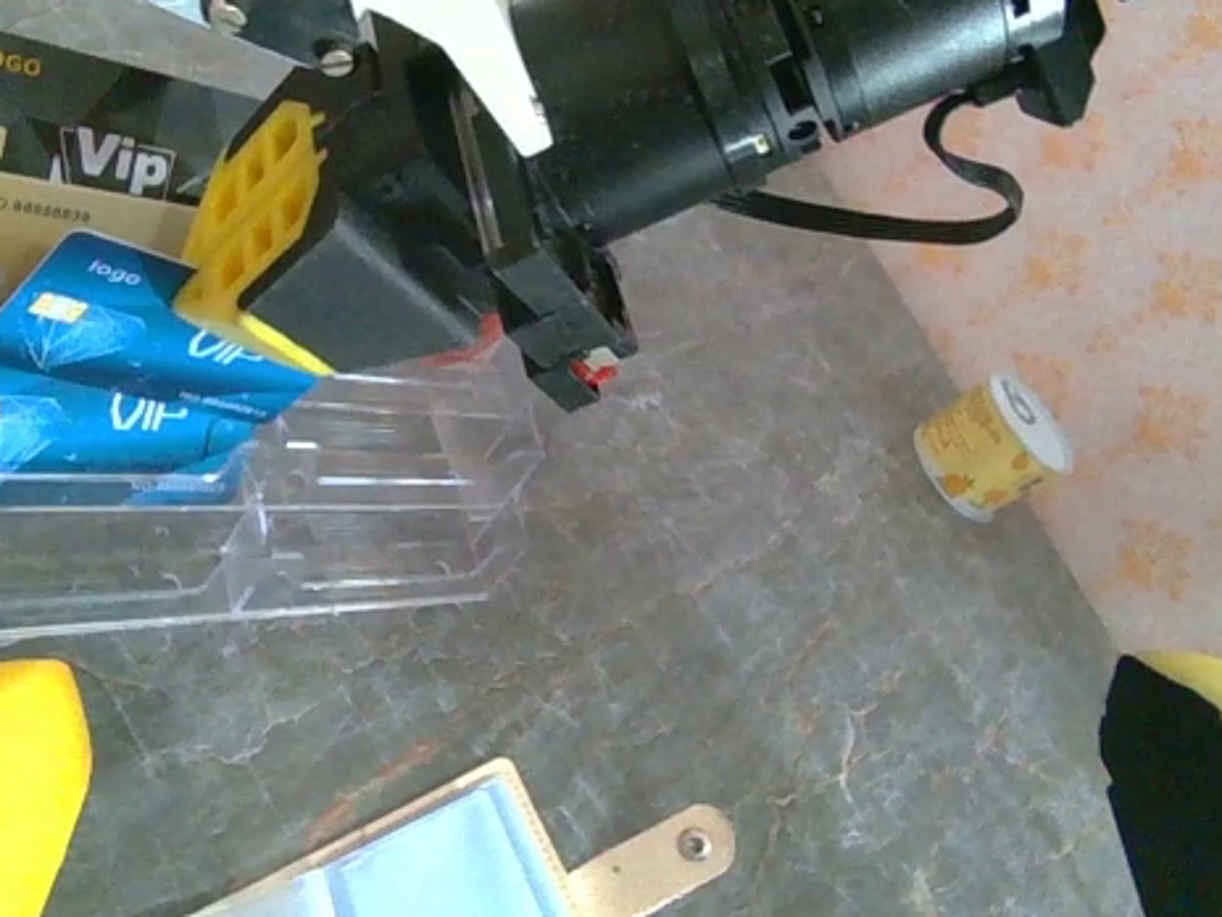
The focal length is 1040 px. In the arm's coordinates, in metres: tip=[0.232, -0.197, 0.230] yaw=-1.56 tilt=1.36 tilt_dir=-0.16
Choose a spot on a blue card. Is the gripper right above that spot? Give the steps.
Blue card: at (93, 322)
Going straight down, the gripper lands: below the image
Offset right in the image ≈ -0.050 m
Offset up in the image ≈ 0.137 m
Image right, in the arm's axes = (cos(yaw), sin(yaw)) = (cos(-1.56), sin(-1.56)) = (0.011, -1.000)
Image up, in the arm's axes = (-sin(yaw), cos(yaw)) = (1.000, 0.011)
Move = offset right × image right + offset up × image up = -0.050 × (0.011, -1.000) + 0.137 × (1.000, 0.011) = (0.136, 0.052) m
New position = tip + move = (0.232, -0.197) + (0.136, 0.052) = (0.368, -0.145) m
Distance to move = √(0.136² + 0.052²) = 0.146 m
Lined up (within 0.02 m)? 0.146 ≥ 0.02, so no
